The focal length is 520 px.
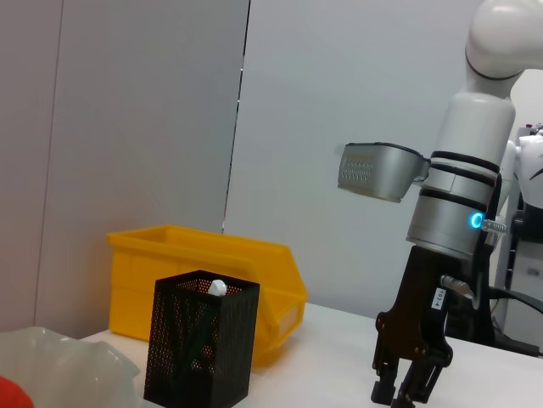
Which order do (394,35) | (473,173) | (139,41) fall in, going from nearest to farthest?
(473,173), (139,41), (394,35)

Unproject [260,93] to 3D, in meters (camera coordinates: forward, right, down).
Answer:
(0.904, -0.010, -0.197)

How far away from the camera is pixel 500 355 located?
0.71 m

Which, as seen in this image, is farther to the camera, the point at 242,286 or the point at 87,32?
the point at 87,32

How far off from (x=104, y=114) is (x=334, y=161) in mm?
400

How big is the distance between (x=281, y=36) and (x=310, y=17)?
5.7 cm

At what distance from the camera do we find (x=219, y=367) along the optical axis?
0.44m

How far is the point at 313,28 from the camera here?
872 mm

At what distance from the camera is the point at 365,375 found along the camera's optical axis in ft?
1.92

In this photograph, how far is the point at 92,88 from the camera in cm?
60.5

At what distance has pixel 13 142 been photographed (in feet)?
1.70

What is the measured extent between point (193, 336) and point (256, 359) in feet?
0.52

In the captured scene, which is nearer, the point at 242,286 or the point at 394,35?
the point at 242,286

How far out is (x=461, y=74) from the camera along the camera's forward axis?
0.81 meters

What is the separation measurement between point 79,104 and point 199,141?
0.26 metres

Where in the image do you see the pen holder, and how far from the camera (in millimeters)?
(200, 348), 441 millimeters

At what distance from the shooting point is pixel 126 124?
66.5 centimetres

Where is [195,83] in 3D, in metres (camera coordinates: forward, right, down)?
(0.791, -0.107, -0.186)

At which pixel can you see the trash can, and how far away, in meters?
(186, 256), 0.567 meters
